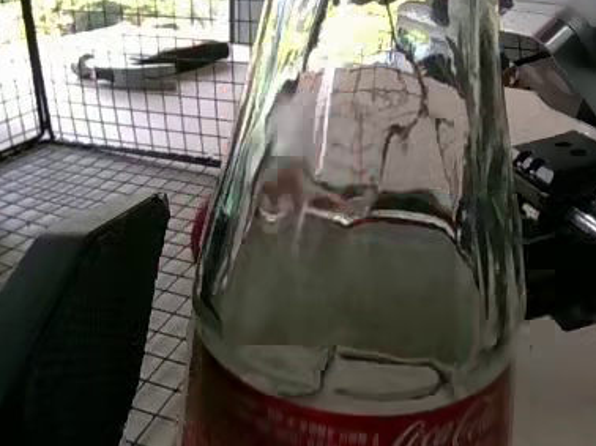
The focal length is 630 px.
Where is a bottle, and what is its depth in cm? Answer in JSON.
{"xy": [298, 432], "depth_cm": 7.6}
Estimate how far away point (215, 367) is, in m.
0.082
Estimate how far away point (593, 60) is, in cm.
17.8
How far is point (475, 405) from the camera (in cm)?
8.1
